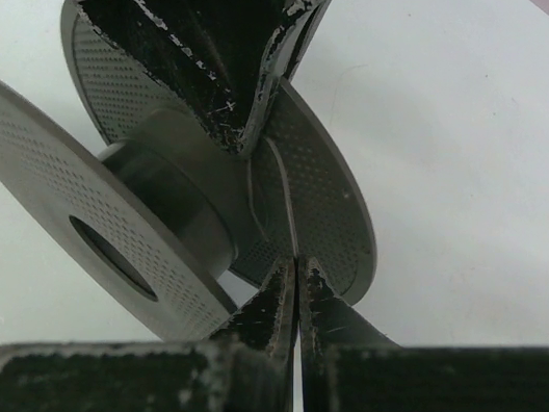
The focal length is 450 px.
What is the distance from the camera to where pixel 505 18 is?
54.0 centimetres

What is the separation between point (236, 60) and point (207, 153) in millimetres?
58

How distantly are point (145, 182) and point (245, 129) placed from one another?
5.1 centimetres

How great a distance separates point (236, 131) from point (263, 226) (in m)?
0.056

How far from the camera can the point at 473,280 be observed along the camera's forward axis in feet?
1.424

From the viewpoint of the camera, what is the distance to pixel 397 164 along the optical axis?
422mm

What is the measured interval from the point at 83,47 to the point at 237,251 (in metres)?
0.113

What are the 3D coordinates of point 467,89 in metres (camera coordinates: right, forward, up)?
(0.214, 0.484, 0.128)

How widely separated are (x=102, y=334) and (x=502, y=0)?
1.905 ft

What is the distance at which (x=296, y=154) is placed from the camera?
0.163 meters

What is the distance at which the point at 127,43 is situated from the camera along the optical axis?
0.144 metres

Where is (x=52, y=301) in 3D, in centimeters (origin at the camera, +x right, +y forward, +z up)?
(-13.8, 28.3, -5.9)

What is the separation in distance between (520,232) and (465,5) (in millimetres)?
270

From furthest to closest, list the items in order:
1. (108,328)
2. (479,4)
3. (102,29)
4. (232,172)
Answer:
1. (479,4)
2. (108,328)
3. (232,172)
4. (102,29)

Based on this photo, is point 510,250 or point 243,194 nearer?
point 243,194

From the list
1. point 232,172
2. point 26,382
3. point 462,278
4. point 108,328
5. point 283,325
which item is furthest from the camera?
point 462,278

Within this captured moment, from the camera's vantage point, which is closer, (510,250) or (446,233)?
(446,233)

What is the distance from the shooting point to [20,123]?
0.135 metres

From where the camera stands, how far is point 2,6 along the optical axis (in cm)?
30.7

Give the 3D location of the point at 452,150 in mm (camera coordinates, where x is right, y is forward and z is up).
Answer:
(186, 457, 58)

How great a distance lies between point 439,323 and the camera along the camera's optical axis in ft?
1.330

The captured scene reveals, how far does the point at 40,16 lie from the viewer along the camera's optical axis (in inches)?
12.43

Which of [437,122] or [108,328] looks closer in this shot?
[108,328]
